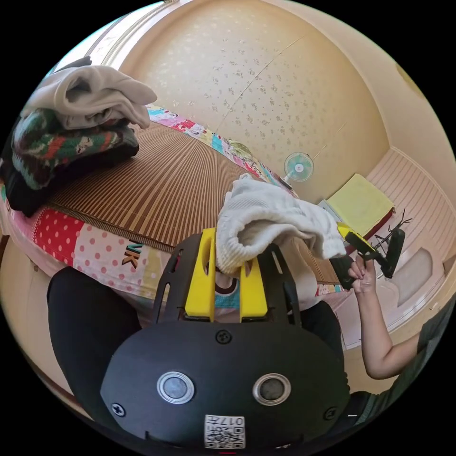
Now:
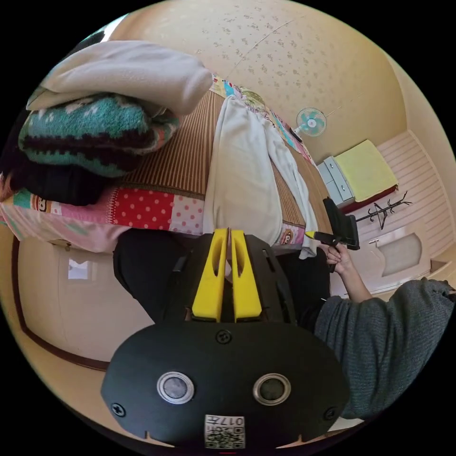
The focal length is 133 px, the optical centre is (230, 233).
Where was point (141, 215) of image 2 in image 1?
[51, 240]
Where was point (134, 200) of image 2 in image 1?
[50, 222]
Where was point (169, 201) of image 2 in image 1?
[76, 229]
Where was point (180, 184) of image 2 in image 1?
[100, 213]
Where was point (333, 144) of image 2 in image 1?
[323, 186]
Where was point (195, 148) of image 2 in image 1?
[141, 179]
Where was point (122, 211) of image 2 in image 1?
[40, 231]
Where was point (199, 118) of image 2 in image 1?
[165, 156]
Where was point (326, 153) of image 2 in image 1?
[318, 197]
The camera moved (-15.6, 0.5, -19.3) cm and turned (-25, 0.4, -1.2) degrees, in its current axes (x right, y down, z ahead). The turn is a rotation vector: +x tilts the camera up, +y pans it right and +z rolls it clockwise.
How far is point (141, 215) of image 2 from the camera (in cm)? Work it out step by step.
Same point in image 1: (51, 240)
Lens distortion: too large to triangulate
Depth ~ 29.9 cm
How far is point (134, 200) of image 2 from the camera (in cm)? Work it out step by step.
Same point in image 1: (50, 222)
Lens distortion: too large to triangulate
Depth ~ 28.4 cm
